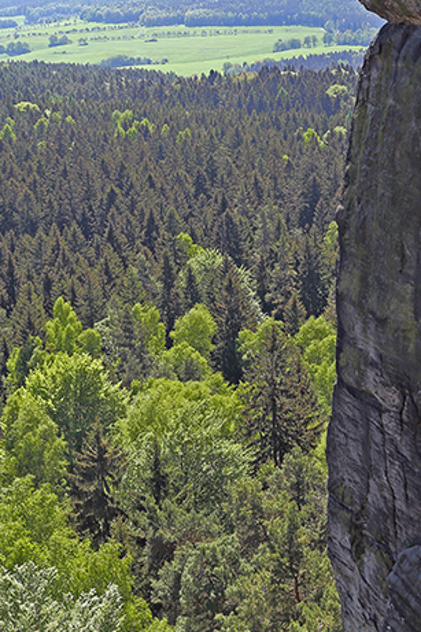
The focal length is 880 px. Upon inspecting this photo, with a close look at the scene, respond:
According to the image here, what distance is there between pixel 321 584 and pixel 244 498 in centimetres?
1129

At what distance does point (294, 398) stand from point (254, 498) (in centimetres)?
1329

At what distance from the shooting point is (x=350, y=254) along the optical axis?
20.6 m

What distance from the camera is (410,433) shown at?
19115mm

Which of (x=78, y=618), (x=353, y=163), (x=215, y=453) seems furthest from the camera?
(x=215, y=453)

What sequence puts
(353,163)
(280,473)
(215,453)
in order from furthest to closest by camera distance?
(215,453) > (280,473) > (353,163)

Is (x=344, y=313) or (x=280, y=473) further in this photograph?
(x=280, y=473)

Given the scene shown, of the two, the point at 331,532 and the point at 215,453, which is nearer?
the point at 331,532

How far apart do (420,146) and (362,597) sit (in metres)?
11.4

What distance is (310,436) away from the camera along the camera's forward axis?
58.5m

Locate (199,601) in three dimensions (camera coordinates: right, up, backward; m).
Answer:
(-0.50, -14.51, -44.91)

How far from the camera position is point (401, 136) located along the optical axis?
1845 centimetres

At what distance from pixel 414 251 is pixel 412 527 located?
20.3ft

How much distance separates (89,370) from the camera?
66.0 metres

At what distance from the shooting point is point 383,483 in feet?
66.7

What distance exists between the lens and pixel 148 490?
176 ft

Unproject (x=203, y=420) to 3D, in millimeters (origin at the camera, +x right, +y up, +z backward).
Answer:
(-348, -6527, -55346)

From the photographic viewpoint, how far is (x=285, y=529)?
35526 mm

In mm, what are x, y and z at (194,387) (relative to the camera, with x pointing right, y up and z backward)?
(-1088, -5186, -64250)

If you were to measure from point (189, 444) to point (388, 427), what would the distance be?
3380cm

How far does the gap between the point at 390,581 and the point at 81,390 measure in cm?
4890

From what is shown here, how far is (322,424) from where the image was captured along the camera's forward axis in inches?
2327

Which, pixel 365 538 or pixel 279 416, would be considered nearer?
pixel 365 538
